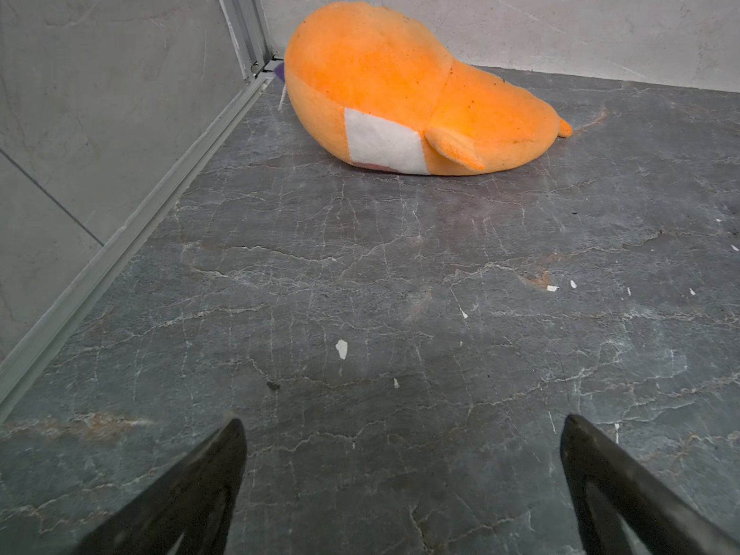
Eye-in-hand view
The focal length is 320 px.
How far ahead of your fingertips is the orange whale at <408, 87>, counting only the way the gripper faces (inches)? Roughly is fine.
6 inches
